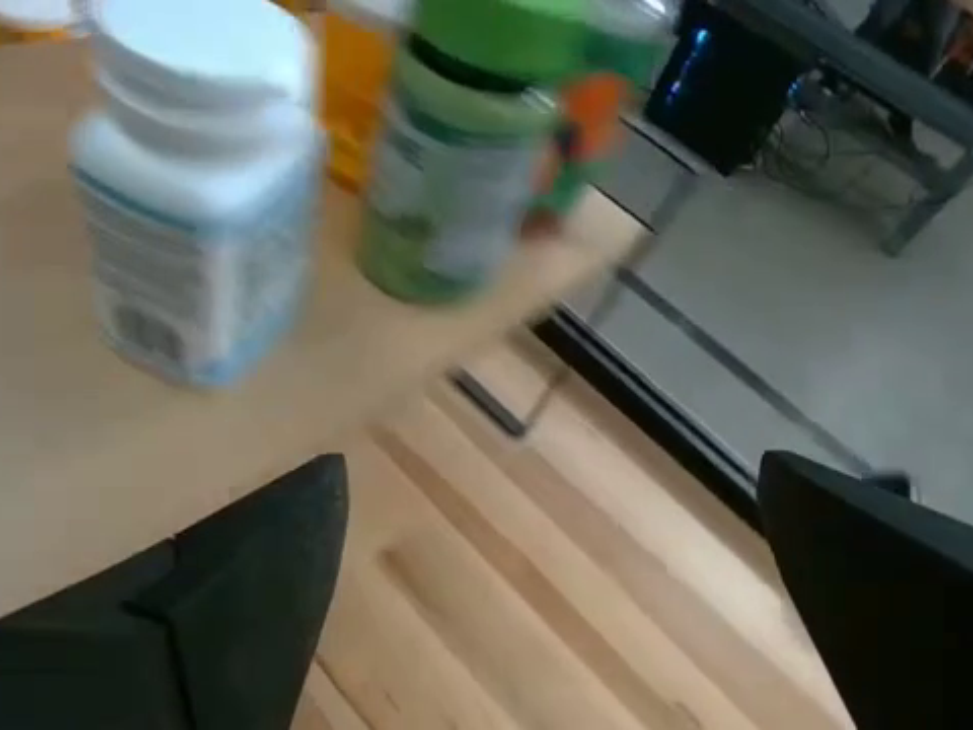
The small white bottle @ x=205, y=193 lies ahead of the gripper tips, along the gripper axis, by 4.0 centimetres.
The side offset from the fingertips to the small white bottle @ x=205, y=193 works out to 7.1 centimetres left.
